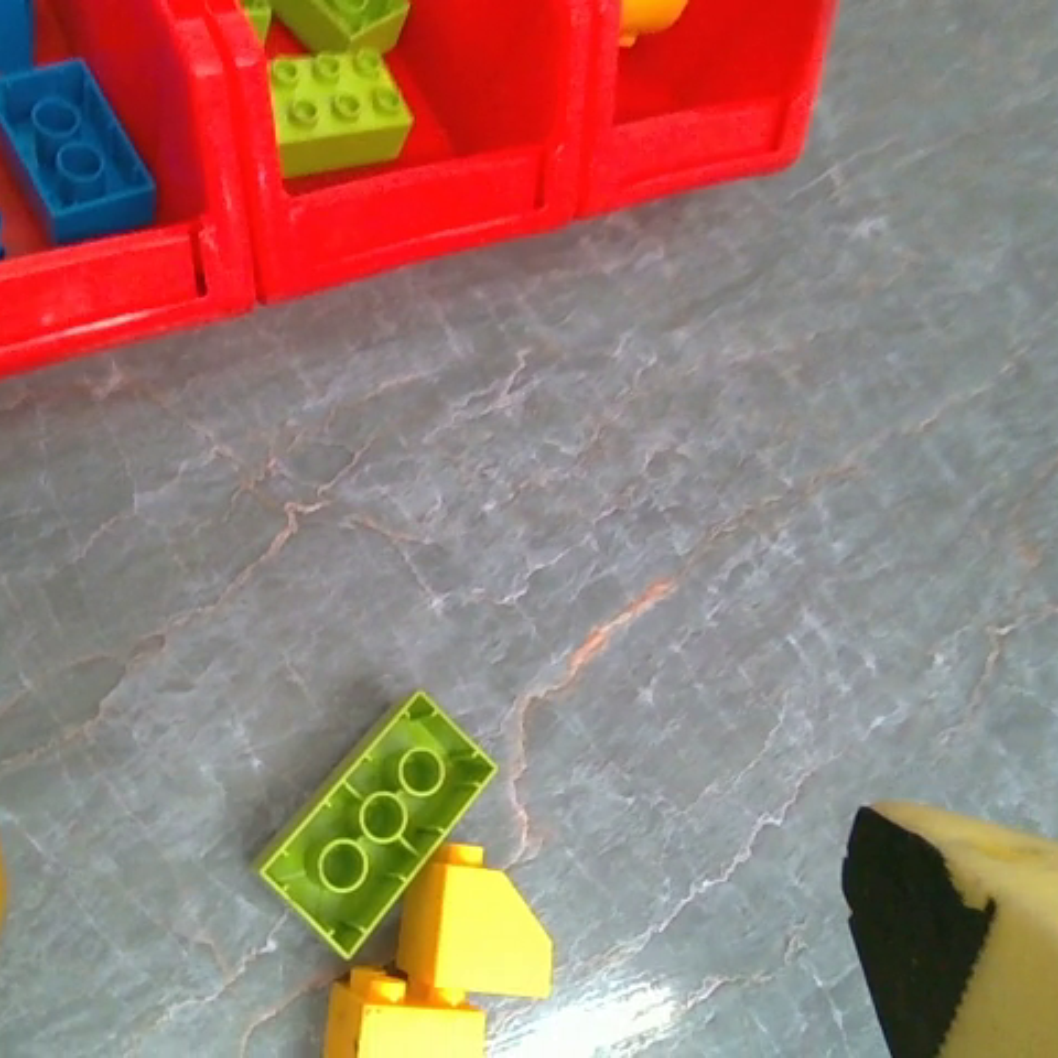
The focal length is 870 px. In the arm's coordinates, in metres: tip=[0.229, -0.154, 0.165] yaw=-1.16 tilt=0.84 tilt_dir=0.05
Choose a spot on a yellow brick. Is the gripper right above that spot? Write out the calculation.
Yellow brick: at (472, 937)
Spot straight below the gripper: (212, 836)
Gap right in the picture ~ 0.061 m
Gap up in the picture ~ -0.025 m
Picture right, in the arm's axes = (cos(yaw), sin(yaw)) = (cos(-1.16), sin(-1.16)) = (0.399, -0.917)
Picture up, in the arm's axes = (-sin(yaw), cos(yaw)) = (0.917, 0.399)
Move = gap right * picture right + gap up * picture up = 0.061 * (0.399, -0.917) + (-0.025) * (0.917, 0.399) = (0.001, -0.066) m
Goal = tip + move = (0.229, -0.154) + (0.001, -0.066) = (0.230, -0.220) m
Length of the move = sqrt(0.001**2 + (-0.066)**2) = 0.066 m
Lined up (within 0.02 m)? 0.066 >= 0.02, so no
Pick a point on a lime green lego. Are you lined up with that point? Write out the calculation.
Lime green lego: at (340, 109)
Spot straight below the gripper: (212, 836)
Gap right in the picture ~ 0.023 m
Gap up in the picture ~ 0.228 m
Picture right, in the arm's axes = (cos(yaw), sin(yaw)) = (cos(-1.16), sin(-1.16)) = (0.399, -0.917)
Picture up, in the arm's axes = (-sin(yaw), cos(yaw)) = (0.917, 0.399)
Move = gap right * picture right + gap up * picture up = 0.023 * (0.399, -0.917) + 0.228 * (0.917, 0.399) = (0.218, 0.070) m
Goal = tip + move = (0.229, -0.154) + (0.218, 0.070) = (0.447, -0.084) m
Length of the move = sqrt(0.218**2 + 0.070**2) = 0.229 m
Lined up (within 0.02 m)? 0.229 >= 0.02, so no
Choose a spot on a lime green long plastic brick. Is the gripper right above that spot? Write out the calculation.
Lime green long plastic brick: at (351, 854)
Spot straight below the gripper: (212, 836)
Gap right in the picture ~ 0.034 m
Gap up in the picture ~ -0.005 m
Picture right, in the arm's axes = (cos(yaw), sin(yaw)) = (cos(-1.16), sin(-1.16)) = (0.399, -0.917)
Picture up, in the arm's axes = (-sin(yaw), cos(yaw)) = (0.917, 0.399)
Move = gap right * picture right + gap up * picture up = 0.034 * (0.399, -0.917) + (-0.005) * (0.917, 0.399) = (0.009, -0.033) m
Goal = tip + move = (0.229, -0.154) + (0.009, -0.033) = (0.238, -0.187) m
Length of the move = sqrt(0.009**2 + (-0.033)**2) = 0.034 m
Lined up (within 0.02 m)? 0.034 >= 0.02, so no
